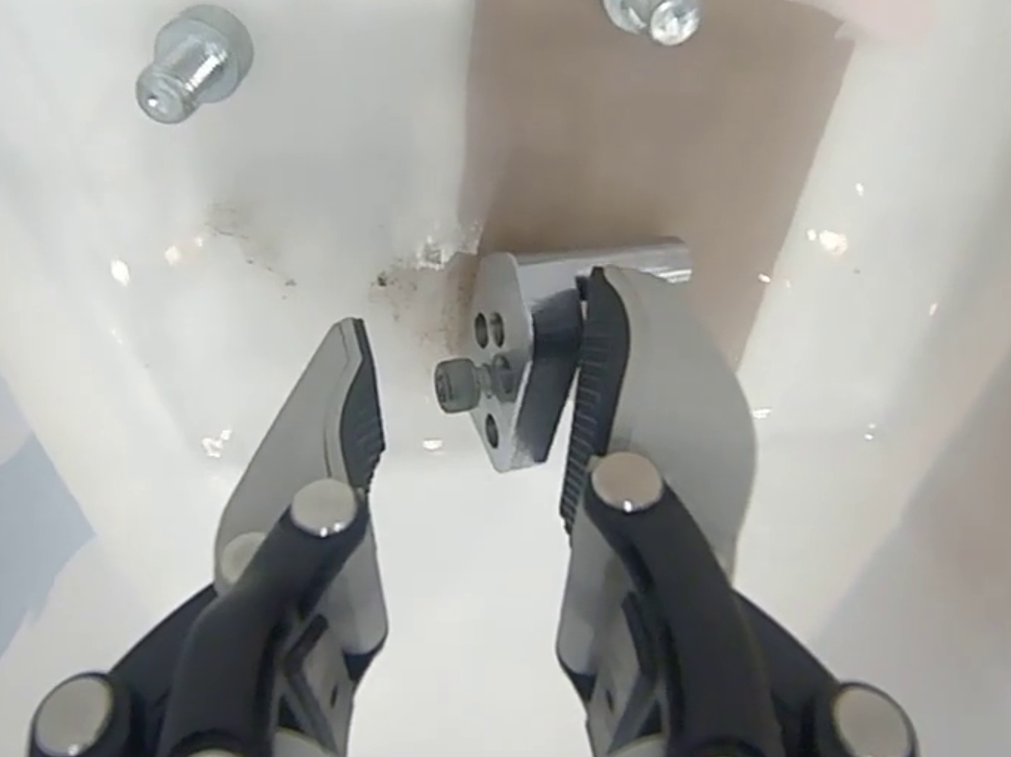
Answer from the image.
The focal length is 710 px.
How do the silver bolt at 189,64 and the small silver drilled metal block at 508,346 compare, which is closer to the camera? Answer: the silver bolt
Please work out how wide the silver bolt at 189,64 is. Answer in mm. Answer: around 12 millimeters
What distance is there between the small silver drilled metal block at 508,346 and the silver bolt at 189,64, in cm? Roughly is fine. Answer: around 7 centimeters
